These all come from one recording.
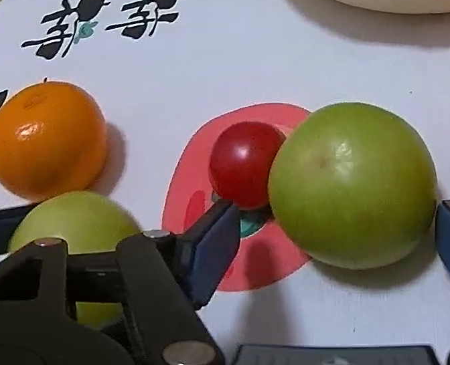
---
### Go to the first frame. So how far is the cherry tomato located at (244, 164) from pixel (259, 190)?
0.011 m

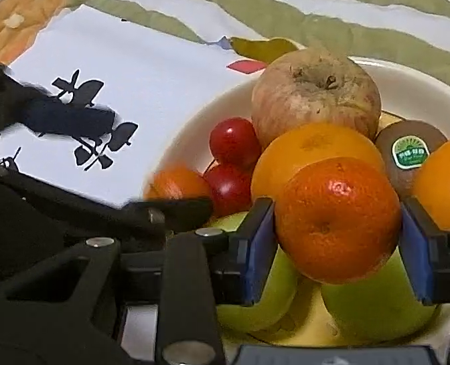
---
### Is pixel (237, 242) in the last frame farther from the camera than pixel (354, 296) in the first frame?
no

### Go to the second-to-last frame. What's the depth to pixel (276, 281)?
0.176 m

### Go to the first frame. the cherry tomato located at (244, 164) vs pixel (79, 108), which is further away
pixel (79, 108)

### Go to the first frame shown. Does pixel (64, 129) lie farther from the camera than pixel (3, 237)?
yes

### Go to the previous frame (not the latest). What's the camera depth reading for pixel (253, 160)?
0.180 m

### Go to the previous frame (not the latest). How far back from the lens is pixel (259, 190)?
0.181 m

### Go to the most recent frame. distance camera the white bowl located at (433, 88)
0.274 m

